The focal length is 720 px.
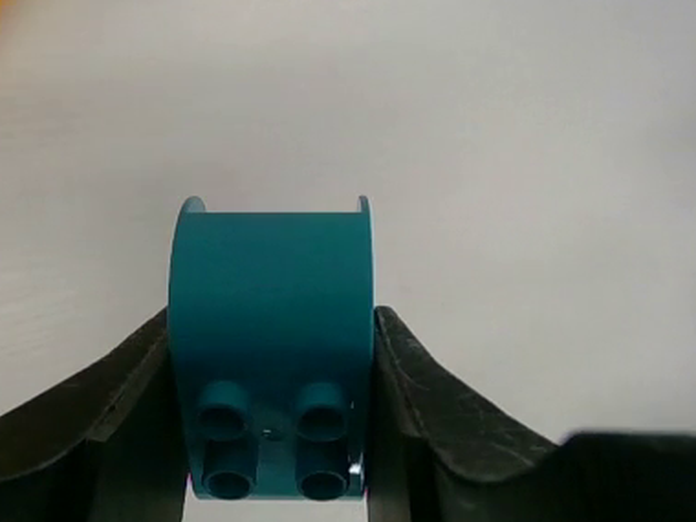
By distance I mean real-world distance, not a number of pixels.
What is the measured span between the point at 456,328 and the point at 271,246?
0.286 metres

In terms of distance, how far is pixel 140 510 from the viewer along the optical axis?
0.095 m

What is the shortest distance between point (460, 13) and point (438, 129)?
0.175 feet

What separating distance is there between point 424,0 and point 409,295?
14.3 centimetres

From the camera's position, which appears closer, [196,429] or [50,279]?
[196,429]

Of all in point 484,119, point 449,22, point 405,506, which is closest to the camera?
point 405,506

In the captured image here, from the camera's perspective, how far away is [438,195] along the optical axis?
35.6 centimetres

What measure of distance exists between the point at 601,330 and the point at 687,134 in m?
0.126

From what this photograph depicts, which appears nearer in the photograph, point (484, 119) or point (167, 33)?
point (167, 33)

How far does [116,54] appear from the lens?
0.865 ft

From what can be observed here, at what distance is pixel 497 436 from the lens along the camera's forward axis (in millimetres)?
82

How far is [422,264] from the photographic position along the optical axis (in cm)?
36.6

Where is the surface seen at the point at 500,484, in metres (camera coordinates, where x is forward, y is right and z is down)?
(0.042, 0.009, 0.013)

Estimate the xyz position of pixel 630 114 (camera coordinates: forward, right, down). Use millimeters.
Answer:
(398, 154, -80)

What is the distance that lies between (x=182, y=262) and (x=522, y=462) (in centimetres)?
6.4

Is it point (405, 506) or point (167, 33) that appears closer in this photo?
point (405, 506)

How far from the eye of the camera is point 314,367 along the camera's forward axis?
4.52 inches

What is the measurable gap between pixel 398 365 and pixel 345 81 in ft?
0.738

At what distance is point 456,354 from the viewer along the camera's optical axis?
0.399m

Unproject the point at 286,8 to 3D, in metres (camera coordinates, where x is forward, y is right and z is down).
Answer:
(0.288, -0.025, -0.103)

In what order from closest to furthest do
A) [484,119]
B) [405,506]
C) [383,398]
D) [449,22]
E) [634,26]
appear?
[405,506], [383,398], [449,22], [484,119], [634,26]

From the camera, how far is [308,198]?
0.324m

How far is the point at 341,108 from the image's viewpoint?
31.6cm
